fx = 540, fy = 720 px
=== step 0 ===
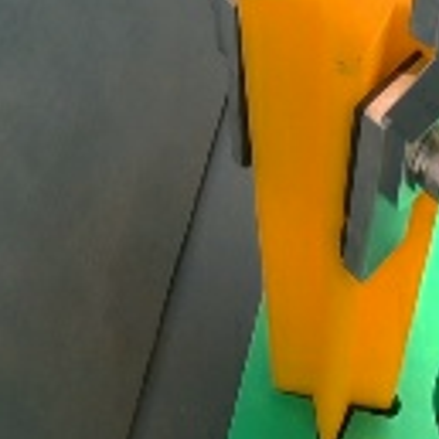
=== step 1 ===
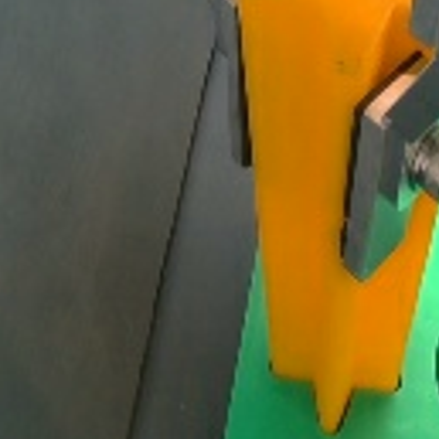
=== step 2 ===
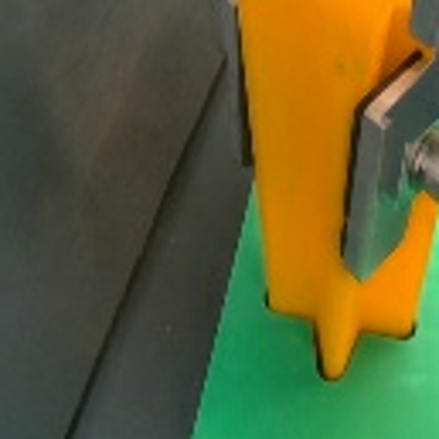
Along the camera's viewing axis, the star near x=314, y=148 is 13.6 centimetres out.
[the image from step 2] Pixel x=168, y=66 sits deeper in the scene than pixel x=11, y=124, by 5.7 centimetres.
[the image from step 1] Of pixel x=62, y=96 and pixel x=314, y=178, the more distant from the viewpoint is pixel x=62, y=96.
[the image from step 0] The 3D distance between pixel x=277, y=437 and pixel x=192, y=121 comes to 20.8 centimetres.
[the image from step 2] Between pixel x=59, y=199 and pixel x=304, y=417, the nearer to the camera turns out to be pixel x=304, y=417.
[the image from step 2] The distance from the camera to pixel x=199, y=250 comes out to 27.8 centimetres.
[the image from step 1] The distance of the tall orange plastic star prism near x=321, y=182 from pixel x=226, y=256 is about 18.5 centimetres.
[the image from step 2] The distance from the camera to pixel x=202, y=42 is 32.5 centimetres.
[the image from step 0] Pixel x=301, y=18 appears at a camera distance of 12.7 centimetres.
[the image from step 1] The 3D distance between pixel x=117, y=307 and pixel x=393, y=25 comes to 21.3 centimetres.
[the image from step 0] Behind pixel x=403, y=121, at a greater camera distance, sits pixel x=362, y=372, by 7.4 centimetres.
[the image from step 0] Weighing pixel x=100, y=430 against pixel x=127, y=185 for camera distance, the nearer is pixel x=100, y=430.
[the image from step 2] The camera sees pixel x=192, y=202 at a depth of 29.3 centimetres.
